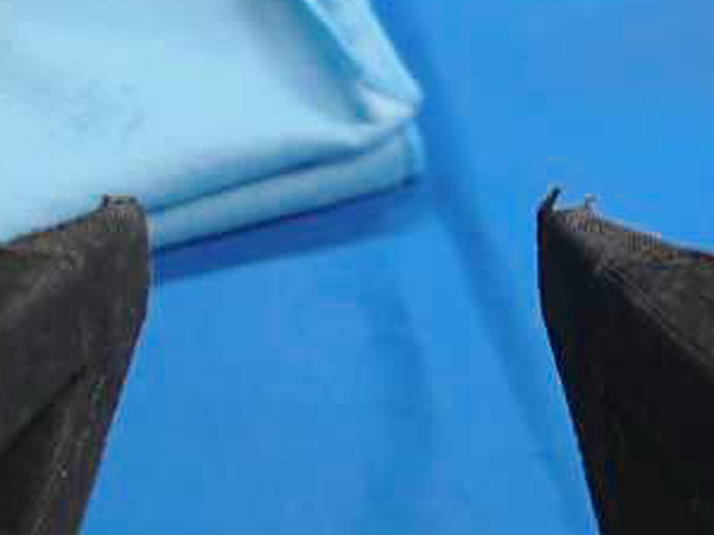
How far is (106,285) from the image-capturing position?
147mm

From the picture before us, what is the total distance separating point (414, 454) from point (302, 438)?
0.030 metres

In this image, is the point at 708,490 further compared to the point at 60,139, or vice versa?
the point at 60,139

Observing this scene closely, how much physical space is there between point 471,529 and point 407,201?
120mm

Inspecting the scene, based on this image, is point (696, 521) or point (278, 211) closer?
point (696, 521)

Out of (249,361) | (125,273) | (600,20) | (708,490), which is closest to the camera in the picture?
(708,490)

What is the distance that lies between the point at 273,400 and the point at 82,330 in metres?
0.276

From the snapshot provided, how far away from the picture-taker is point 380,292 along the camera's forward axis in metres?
0.439

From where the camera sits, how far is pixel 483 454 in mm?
396

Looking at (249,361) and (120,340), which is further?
(249,361)

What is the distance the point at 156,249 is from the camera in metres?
0.460

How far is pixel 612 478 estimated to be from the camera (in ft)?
0.460

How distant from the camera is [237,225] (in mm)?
459

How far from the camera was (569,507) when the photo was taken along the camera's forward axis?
1.253 feet

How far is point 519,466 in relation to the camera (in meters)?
0.392

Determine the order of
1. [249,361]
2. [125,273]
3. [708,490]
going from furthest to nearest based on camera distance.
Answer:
[249,361] > [125,273] > [708,490]

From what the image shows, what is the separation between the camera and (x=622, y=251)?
0.141m

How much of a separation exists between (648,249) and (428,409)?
269 mm

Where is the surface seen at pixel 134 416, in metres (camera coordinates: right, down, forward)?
(-0.060, 0.041, 0.415)

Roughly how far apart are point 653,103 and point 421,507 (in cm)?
17.0

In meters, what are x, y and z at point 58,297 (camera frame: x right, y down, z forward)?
(-0.026, 0.003, 0.131)

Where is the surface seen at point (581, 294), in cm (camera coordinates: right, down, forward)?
(2.1, 0.3, 14.6)

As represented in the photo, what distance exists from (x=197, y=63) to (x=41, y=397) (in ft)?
1.209
